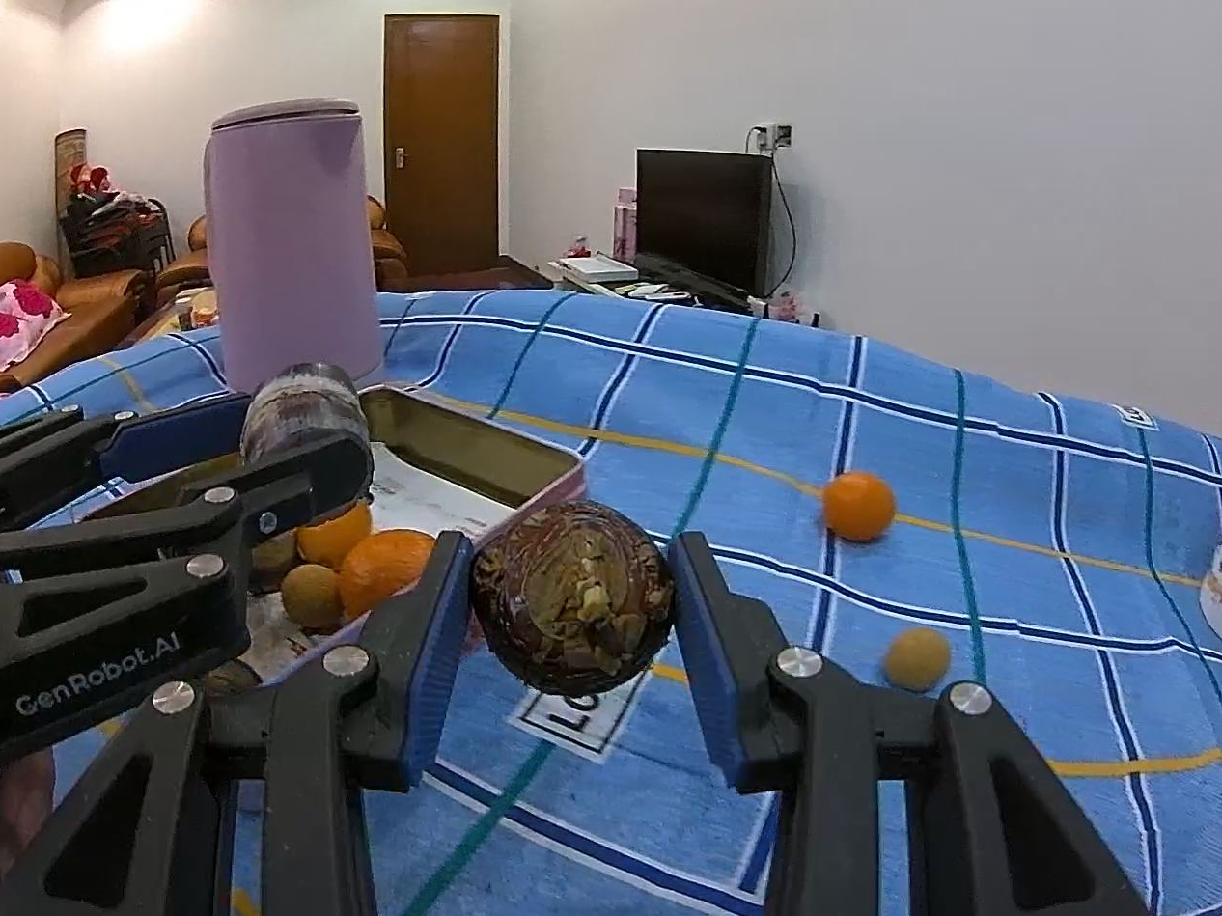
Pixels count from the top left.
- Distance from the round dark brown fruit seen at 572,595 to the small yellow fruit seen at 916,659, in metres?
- It's about 0.166 metres.
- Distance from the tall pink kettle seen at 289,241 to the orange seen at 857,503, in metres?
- It's about 0.394 metres.
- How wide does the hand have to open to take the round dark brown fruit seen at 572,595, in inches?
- My estimate is 1.5 inches.
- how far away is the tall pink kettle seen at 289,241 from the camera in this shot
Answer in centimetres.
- Maybe 37.7 centimetres.
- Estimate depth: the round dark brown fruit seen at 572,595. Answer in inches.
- 4.1 inches from the camera.
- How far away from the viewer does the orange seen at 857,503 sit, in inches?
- 10.7 inches or so.
